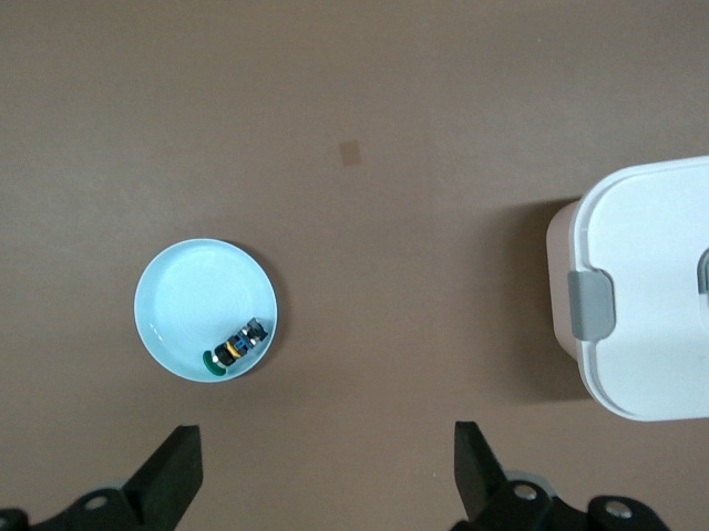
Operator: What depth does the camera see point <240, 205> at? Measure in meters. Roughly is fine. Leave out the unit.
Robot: 0.55
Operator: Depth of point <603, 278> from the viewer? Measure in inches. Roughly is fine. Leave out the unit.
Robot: 15
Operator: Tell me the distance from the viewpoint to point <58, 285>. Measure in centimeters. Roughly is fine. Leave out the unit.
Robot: 57
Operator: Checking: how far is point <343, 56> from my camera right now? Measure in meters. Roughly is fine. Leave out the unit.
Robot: 0.53
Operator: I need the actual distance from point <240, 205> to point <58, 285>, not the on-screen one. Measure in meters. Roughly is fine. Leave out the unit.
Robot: 0.27
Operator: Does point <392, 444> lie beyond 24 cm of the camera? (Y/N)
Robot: Y
